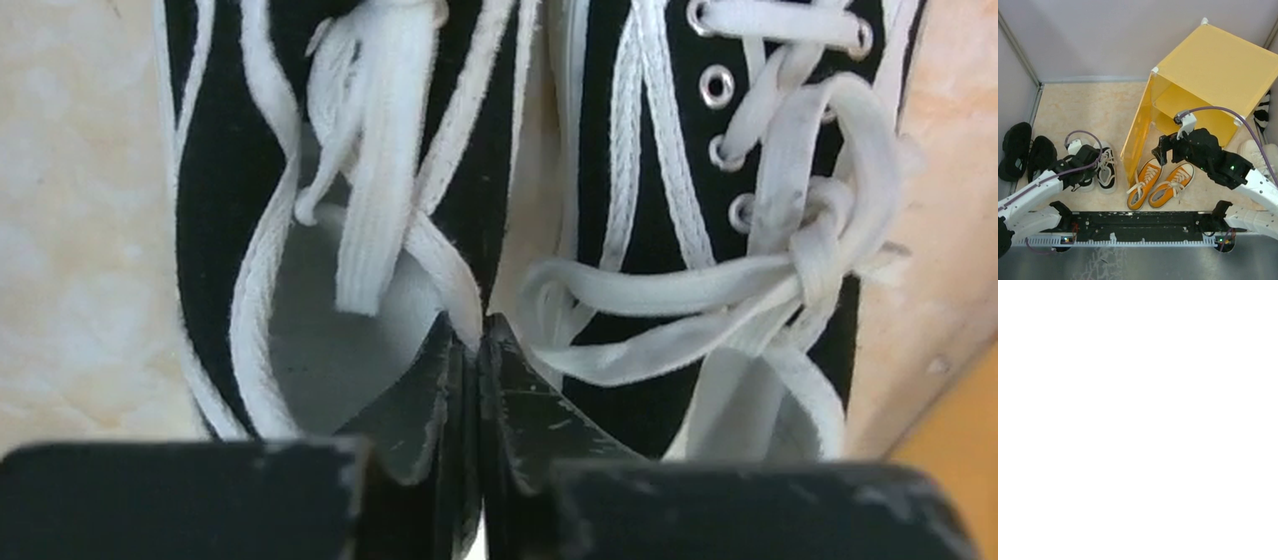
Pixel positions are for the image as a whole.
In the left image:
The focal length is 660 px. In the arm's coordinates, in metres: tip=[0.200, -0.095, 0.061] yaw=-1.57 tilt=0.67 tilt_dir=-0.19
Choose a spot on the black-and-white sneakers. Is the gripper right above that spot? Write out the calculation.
Black-and-white sneakers: pixel (647, 62)
Where the gripper would land: (452, 273)
Gap right in the picture ≈ 0.036 m
Gap up in the picture ≈ 0.059 m
Picture right, in the arm's axes = (cos(yaw), sin(yaw)) = (cos(-1.57), sin(-1.57)) = (0.001, -1.000)
Picture up, in the arm's axes = (-sin(yaw), cos(yaw)) = (1.000, 0.001)
Move = gap right × picture right + gap up × picture up = 0.036 × (0.001, -1.000) + 0.059 × (1.000, 0.001) = (0.059, -0.036) m
Target = tip + move = (0.200, -0.095) + (0.059, -0.036) = (0.259, -0.131) m
Length of the move = √(0.059² + (-0.036)²) = 0.069 m
Lined up (within 0.02 m)? 0.069 ≥ 0.02, so no
